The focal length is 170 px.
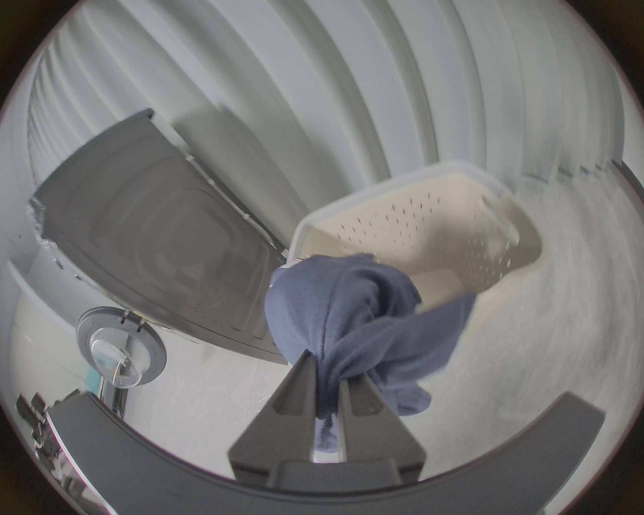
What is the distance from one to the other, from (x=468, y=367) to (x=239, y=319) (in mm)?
617

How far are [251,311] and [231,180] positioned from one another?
17.84 inches

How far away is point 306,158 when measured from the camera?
0.532 meters

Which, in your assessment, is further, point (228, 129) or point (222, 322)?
point (228, 129)

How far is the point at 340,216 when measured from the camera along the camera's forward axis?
373mm

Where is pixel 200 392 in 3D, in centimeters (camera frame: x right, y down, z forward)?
(-65.7, 72.6, 66.6)

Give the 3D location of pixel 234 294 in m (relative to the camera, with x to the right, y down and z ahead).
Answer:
(-0.242, 0.102, 0.441)

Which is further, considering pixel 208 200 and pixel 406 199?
pixel 208 200

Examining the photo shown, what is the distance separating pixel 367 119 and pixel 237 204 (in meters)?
0.488

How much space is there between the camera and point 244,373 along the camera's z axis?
0.630 metres

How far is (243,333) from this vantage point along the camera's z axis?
434 mm

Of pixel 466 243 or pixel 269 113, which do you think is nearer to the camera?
pixel 466 243

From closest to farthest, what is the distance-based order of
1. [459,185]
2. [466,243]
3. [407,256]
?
1. [459,185]
2. [466,243]
3. [407,256]

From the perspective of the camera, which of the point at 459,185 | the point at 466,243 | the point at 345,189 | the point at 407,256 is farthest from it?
the point at 345,189

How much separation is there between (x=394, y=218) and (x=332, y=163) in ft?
1.099

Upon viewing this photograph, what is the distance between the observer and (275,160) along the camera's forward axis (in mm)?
486

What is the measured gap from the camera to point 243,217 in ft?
1.743

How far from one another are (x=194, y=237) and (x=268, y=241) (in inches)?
10.76

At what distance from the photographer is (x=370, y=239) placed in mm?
414

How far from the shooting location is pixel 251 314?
476 millimetres

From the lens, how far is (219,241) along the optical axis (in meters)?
0.433

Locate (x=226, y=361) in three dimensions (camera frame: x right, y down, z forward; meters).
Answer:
(-0.475, 0.517, 0.714)

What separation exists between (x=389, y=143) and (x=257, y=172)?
0.469 meters
